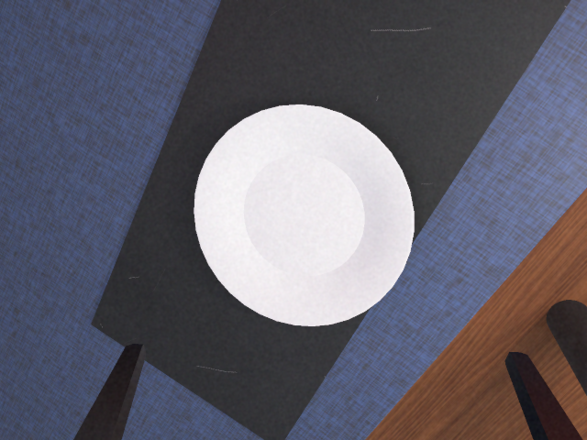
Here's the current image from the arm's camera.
camera range to the plate at (304,215) ... 45 centimeters
camera range to the point at (252,141) ... 44 centimeters
camera range to the point at (396,53) ... 40 centimeters
camera range to the point at (388,193) ... 42 centimeters
camera range to the point at (215,109) ... 46 centimeters
camera range to the point at (50,329) ... 58 centimeters
depth of the point at (279,76) ... 43 centimeters
measured depth of the point at (471,148) ... 40 centimeters
